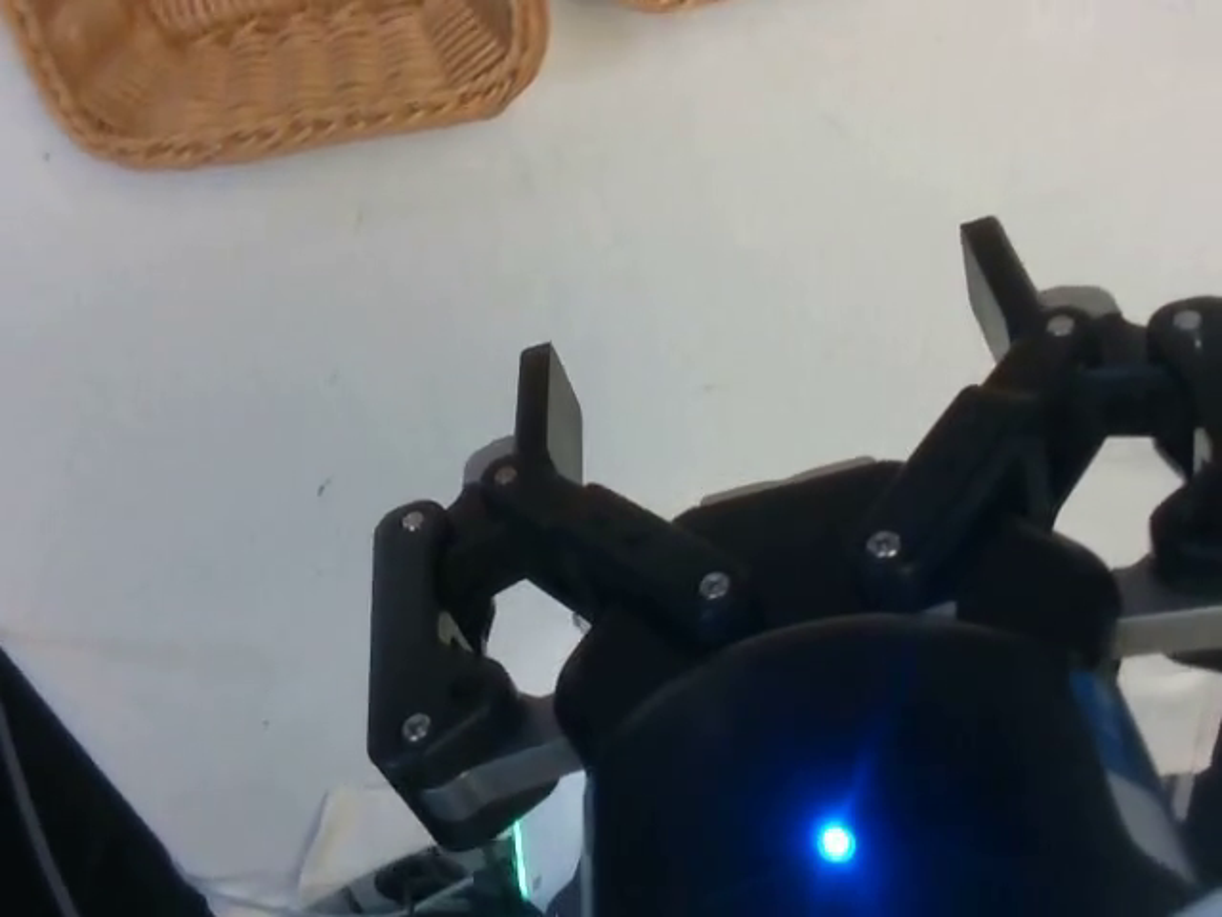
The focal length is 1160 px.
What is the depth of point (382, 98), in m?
0.465
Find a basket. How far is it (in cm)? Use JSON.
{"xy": [289, 65], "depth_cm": 48.0}
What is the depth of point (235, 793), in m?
0.825
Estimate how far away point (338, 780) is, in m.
0.832
